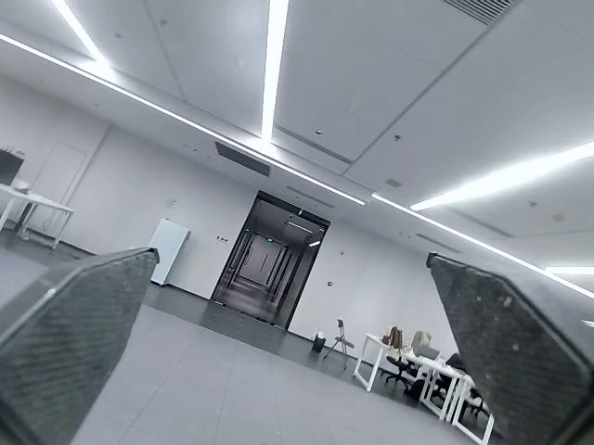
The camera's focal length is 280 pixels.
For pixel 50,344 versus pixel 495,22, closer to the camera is pixel 50,344.
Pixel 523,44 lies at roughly 5.2 feet from the camera.
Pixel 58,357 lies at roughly 0.2 feet from the camera.
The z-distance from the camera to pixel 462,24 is 5.3 feet.
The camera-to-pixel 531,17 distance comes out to 4.7 feet.
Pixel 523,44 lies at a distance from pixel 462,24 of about 1.2 feet.
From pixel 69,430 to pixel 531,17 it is 7.3 feet.
